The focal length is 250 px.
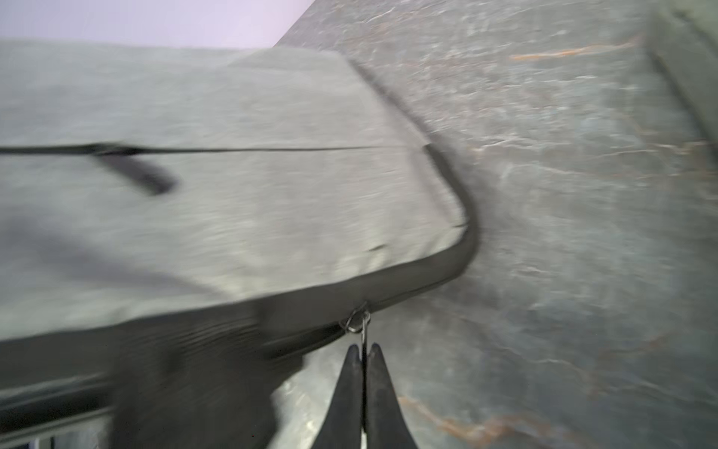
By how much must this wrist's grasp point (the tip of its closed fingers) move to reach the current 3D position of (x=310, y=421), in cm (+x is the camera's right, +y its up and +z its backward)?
(-3.0, -6.5, -6.1)

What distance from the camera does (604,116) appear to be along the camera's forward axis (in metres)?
0.17

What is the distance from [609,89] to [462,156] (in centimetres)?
10.1

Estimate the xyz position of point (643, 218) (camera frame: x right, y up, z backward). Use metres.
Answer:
(0.153, 0.001, -0.135)

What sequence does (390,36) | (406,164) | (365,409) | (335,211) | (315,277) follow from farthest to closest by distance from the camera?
(390,36) > (406,164) > (335,211) > (315,277) > (365,409)

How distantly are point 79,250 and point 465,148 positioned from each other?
22.1 centimetres

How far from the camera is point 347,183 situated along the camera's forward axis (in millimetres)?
146

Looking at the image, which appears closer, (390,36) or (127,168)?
(127,168)

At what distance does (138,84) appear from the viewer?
0.490ft

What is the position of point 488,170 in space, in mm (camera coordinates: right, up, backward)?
(95, 34, -183)

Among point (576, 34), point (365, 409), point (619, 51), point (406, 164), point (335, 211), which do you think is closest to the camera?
point (365, 409)

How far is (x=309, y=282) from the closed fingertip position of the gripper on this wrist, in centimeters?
3.6

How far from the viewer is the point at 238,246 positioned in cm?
10.6

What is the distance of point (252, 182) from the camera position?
129 mm

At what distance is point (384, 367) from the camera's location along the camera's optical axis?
80 millimetres

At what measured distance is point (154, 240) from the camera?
0.10 metres

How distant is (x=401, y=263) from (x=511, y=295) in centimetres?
7.1

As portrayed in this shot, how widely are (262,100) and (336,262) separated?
123 mm

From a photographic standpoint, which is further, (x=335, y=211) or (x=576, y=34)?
(x=576, y=34)

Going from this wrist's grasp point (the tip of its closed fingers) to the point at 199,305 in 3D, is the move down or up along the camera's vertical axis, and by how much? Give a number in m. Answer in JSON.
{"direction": "up", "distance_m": 0.023}

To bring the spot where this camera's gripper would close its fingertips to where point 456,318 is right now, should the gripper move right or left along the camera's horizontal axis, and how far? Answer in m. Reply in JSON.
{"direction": "right", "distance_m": 0.057}

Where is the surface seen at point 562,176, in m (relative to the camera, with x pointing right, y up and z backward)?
(0.131, 0.027, -0.160)

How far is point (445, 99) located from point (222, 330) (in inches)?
9.29

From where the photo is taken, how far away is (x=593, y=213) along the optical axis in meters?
0.14

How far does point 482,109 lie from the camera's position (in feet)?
0.68

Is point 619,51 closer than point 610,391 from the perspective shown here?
No
